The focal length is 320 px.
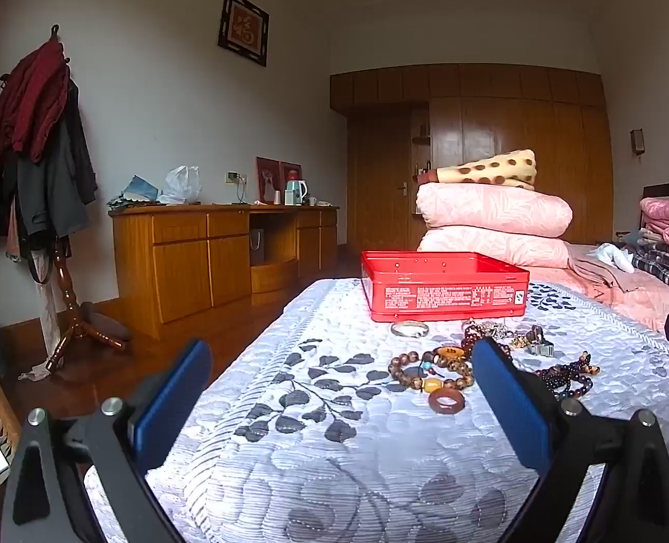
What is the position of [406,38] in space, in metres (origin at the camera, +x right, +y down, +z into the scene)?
(0.934, -3.052, 3.262)

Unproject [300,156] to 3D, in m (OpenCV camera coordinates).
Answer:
(-0.391, -1.276, 3.365)

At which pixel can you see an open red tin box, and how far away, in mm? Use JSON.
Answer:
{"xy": [446, 285], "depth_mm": 412}

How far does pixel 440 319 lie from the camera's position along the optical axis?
0.423 meters

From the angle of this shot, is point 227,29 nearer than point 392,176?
Yes

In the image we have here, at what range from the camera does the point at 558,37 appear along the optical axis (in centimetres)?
239.0

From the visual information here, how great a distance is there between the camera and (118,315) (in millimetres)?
1599

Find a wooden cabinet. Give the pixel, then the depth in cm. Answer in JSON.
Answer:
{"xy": [217, 254], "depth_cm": 180.5}

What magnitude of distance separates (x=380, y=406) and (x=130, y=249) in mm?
1713

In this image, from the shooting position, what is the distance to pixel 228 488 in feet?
0.468

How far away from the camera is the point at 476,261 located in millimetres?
619

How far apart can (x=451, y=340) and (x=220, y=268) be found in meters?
1.700

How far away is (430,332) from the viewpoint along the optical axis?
38.7cm

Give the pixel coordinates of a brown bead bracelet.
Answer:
[430,369]

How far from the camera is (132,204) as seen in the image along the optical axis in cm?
137.4

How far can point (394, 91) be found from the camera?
3.502 m

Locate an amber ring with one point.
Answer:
(446, 400)

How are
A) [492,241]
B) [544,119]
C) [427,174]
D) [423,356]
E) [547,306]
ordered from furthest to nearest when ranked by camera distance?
[544,119] → [427,174] → [492,241] → [547,306] → [423,356]

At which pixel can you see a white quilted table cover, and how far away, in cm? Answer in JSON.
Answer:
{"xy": [321, 454], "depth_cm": 17.5}

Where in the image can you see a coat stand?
(38, 162)

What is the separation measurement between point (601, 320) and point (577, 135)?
12.211 feet

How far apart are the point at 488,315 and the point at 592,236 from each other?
3.680 metres

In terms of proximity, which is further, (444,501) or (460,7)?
(460,7)
